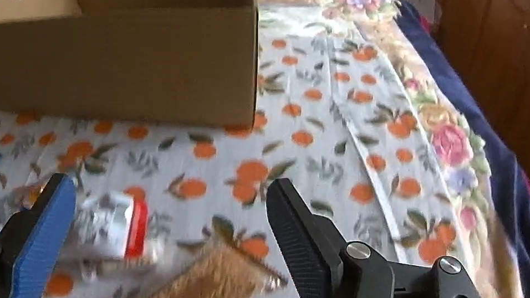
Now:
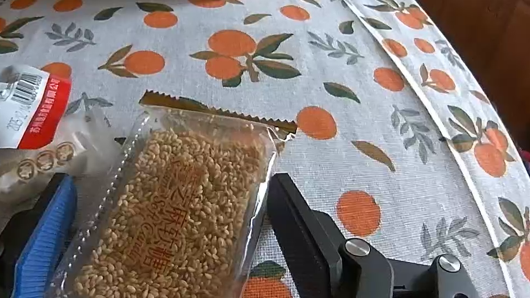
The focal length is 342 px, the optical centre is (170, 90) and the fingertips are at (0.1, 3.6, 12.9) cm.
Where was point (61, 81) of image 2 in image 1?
[141, 205]
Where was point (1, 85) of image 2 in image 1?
[106, 211]
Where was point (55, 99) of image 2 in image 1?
[139, 220]
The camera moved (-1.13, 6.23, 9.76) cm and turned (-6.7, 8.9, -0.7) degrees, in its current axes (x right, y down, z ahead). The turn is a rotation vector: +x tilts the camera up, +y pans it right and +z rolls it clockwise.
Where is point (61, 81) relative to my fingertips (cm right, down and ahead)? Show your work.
Same point in image 1: (141, 205)
Lens distortion: too large to triangulate
Estimated depth: about 15.5 cm
Right of the camera: about -5.1 cm
Down from the camera: about -0.4 cm
Offset = (right, down, depth) - fingertips = (-5.1, -0.4, 15.5) - (0.1, 3.6, 12.9) = (-5.2, -4.0, 2.6) cm
Between the fingers? no
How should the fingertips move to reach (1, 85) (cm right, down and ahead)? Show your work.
Same point in image 1: (106, 211)
Lens distortion: too large to triangulate
Estimated depth: about 13.5 cm
Right of the camera: about -7.3 cm
Down from the camera: about -0.2 cm
Offset = (right, down, depth) - fingertips = (-7.3, -0.2, 13.5) - (0.1, 3.6, 12.9) = (-7.4, -3.8, 0.6) cm
Between the fingers? no
